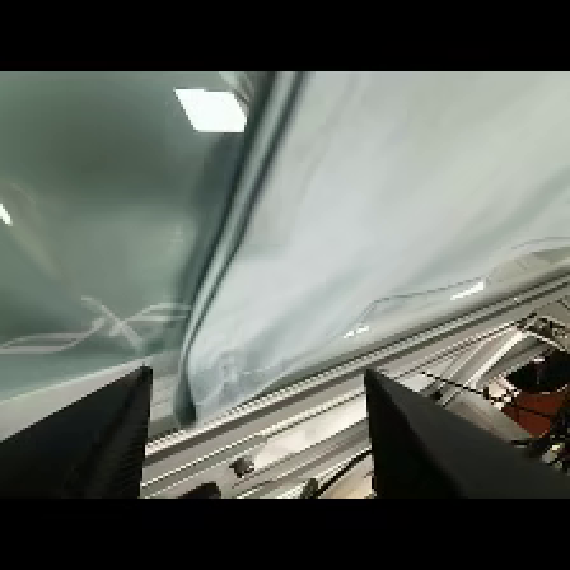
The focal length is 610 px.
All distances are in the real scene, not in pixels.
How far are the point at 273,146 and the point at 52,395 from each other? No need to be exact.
about 4 inches

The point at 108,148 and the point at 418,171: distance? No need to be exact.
about 4 inches

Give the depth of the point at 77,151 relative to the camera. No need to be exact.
about 5 inches

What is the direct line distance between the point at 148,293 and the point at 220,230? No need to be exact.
about 1 inch

